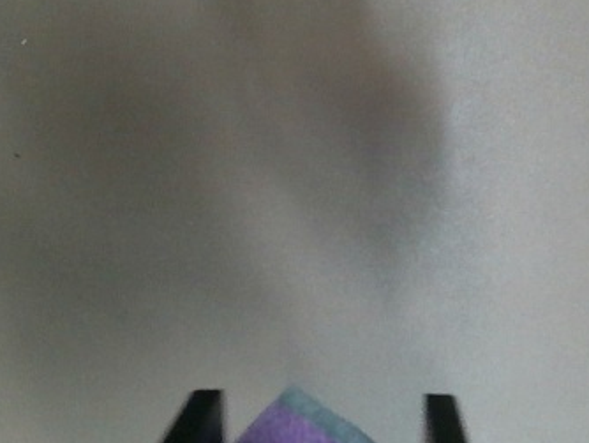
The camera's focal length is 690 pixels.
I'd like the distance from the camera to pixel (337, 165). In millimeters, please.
293 millimeters from the camera.
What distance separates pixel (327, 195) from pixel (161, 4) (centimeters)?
Just about 10.4 centimeters.
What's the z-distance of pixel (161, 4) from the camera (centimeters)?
The camera is 26.3 centimeters from pixel (161, 4).
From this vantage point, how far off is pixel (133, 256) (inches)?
The camera is 13.0 inches from pixel (133, 256).
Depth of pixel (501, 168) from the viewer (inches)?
I'd estimate 11.3 inches.
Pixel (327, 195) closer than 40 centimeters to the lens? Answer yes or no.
Yes.
